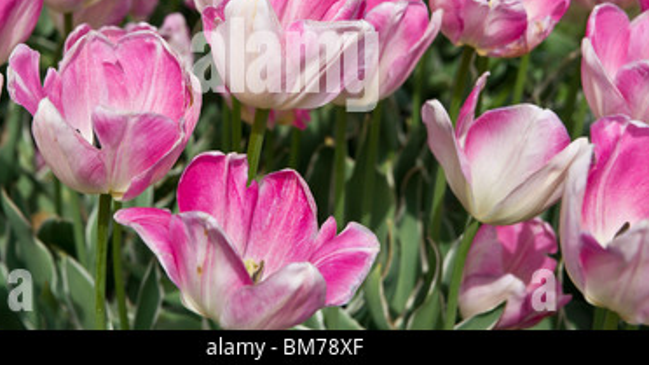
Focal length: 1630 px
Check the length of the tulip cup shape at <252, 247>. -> 8.3 centimeters.
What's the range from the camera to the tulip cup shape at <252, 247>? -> About 55.6 centimeters.
